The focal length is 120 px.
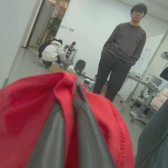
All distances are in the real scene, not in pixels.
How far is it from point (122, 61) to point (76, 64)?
8.338 feet

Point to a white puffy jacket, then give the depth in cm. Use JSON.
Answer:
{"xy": [53, 53], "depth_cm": 301.4}

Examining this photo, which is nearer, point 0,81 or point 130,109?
point 0,81

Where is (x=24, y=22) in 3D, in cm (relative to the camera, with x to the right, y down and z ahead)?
(-48.1, -50.1, 92.5)

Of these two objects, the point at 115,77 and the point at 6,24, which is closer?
the point at 6,24

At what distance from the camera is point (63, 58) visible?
3.002 metres

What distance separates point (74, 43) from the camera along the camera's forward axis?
13.682 ft

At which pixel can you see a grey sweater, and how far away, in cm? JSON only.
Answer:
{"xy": [123, 49], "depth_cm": 194.2}

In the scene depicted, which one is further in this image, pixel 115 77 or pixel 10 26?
pixel 115 77

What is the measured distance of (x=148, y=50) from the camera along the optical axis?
3.958 metres

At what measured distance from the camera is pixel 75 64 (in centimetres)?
433.9

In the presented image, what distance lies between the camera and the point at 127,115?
2732 millimetres

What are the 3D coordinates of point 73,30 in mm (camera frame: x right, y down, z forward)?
(-334, -1868, 4173)

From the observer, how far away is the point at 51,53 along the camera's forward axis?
301.2 centimetres

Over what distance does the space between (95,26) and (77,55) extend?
1.113 meters

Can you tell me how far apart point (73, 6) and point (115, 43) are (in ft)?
9.739

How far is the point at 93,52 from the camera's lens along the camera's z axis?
4.294 m

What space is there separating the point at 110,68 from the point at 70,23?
2896mm

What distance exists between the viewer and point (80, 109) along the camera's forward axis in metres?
0.077
